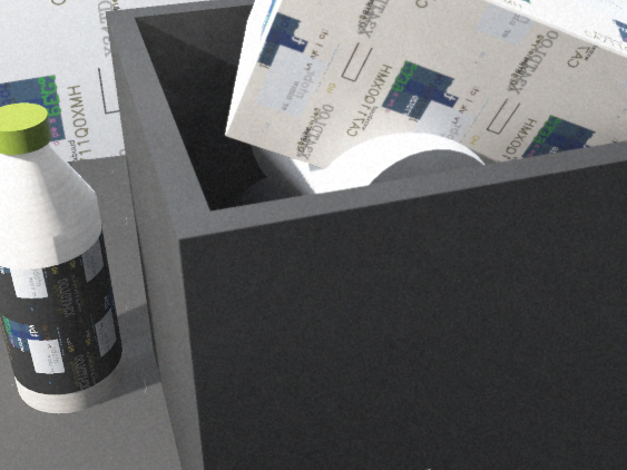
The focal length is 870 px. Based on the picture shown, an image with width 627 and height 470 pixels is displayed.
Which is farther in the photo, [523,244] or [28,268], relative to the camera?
[28,268]

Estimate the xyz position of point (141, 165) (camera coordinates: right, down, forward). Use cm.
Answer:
(-7.1, -2.9, 36.1)

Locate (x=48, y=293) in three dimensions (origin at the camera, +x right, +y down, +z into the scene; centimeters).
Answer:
(-13.8, 3.0, 45.6)

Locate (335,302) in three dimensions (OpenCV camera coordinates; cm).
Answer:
(0.8, 2.3, 29.9)

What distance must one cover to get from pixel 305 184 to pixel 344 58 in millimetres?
68

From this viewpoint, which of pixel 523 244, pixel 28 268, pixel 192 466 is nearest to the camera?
pixel 523 244

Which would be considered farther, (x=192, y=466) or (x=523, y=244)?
(x=192, y=466)

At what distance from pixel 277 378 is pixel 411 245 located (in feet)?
0.222

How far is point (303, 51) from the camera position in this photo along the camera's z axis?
30.7cm

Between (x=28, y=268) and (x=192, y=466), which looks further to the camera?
(x=28, y=268)

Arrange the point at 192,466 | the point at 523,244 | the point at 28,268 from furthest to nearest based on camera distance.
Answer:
the point at 28,268, the point at 192,466, the point at 523,244

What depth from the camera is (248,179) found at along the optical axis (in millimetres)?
485

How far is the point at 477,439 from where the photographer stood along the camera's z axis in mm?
366

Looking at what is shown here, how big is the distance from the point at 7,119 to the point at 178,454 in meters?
0.197

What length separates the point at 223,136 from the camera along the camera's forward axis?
0.465 metres

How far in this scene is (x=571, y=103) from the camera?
317 millimetres

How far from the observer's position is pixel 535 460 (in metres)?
0.387

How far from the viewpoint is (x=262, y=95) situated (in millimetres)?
321

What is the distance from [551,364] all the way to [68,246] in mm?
245

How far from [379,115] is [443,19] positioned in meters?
0.045

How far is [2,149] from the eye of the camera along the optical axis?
0.425 m

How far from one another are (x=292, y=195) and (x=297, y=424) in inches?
4.09

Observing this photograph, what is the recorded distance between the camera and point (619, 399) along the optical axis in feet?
1.251
